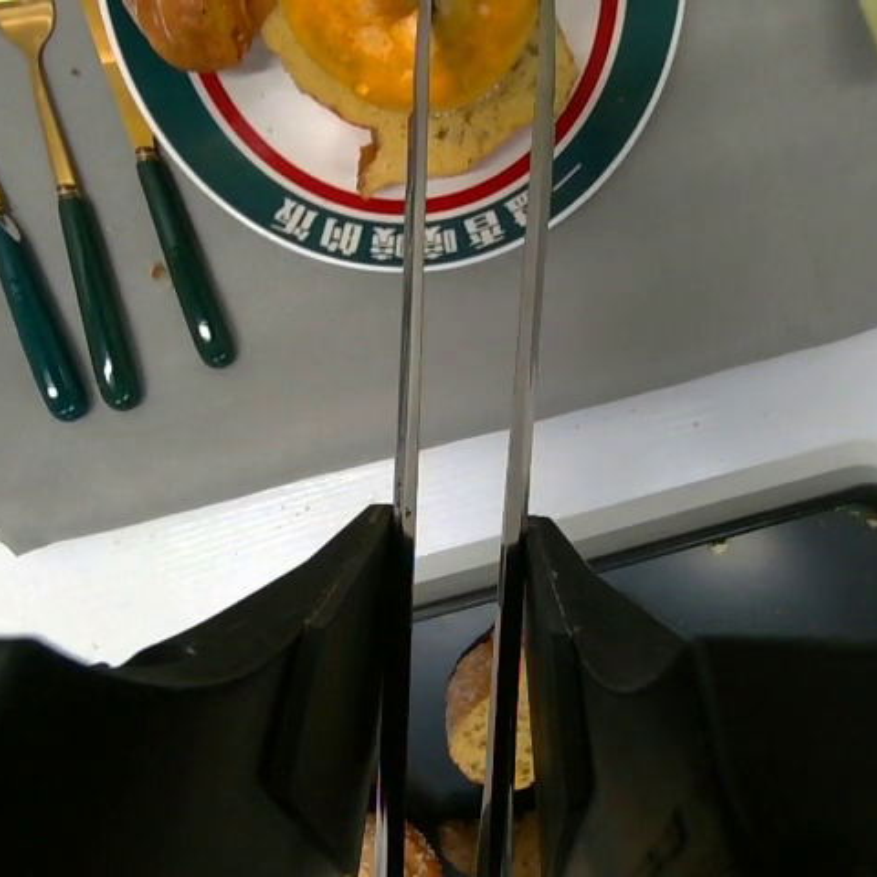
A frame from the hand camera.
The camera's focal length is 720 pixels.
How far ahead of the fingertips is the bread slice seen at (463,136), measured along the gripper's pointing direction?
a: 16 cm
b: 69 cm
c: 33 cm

a

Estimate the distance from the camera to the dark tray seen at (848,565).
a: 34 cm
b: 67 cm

a

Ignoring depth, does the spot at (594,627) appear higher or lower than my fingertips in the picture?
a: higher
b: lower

b

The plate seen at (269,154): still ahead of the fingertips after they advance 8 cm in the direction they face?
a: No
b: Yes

b

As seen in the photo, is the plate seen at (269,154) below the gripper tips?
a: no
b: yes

a

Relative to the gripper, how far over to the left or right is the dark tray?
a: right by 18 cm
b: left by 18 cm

a

